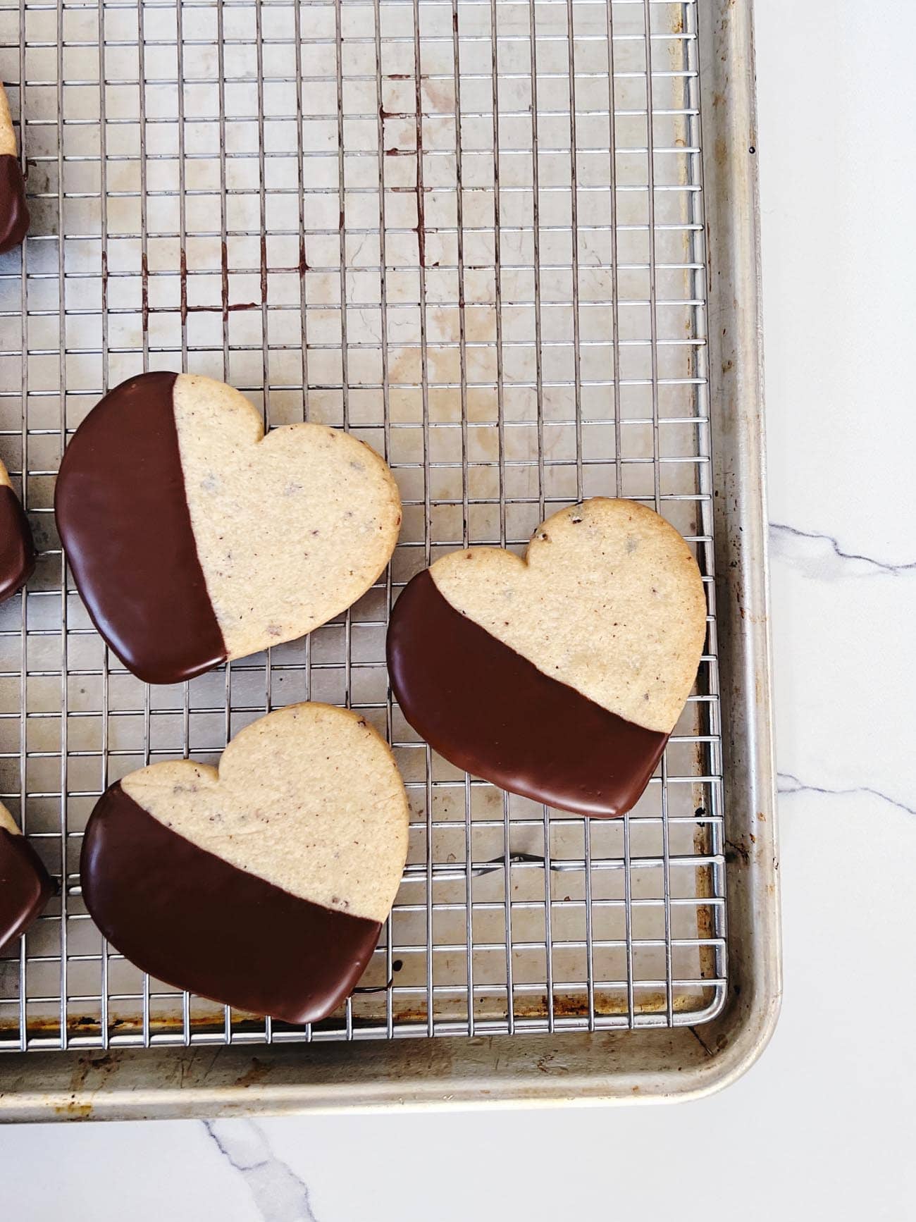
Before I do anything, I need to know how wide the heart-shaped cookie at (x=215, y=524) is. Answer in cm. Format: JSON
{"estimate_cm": 7.6}
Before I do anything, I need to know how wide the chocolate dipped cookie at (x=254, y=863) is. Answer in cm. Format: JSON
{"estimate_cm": 7.4}
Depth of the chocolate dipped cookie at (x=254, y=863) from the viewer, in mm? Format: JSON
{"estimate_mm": 317}
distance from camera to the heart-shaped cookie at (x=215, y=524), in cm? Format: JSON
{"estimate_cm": 31.8}
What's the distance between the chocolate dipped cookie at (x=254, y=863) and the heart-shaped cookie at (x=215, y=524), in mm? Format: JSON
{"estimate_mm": 76}
